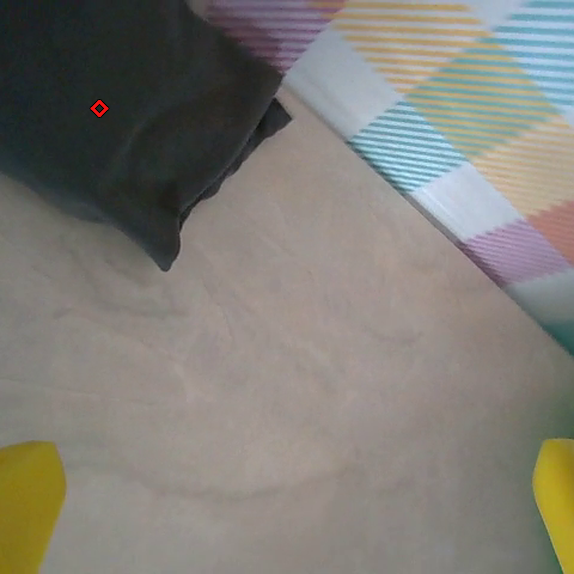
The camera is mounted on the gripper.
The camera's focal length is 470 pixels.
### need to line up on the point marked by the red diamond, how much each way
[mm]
126 millimeters left, then 45 millimeters up

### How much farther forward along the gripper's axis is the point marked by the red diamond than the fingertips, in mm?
253 millimeters

